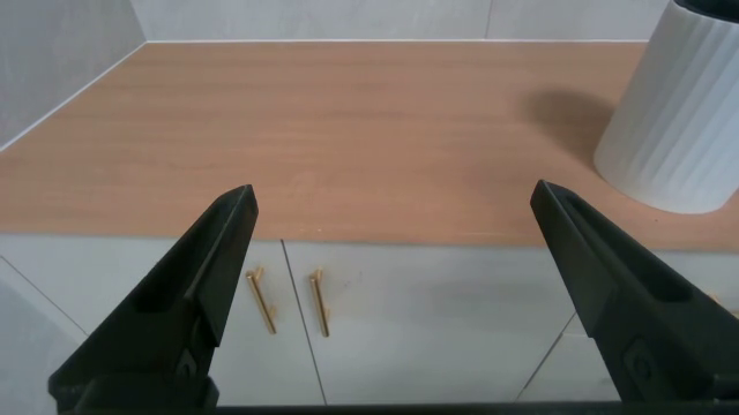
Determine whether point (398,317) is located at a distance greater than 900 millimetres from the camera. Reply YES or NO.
NO.

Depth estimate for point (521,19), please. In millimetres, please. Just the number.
794

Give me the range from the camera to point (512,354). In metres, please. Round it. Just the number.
0.65

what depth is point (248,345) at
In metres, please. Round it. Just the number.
0.65

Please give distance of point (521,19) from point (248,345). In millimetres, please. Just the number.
843

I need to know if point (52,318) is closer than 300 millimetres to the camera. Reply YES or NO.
NO.

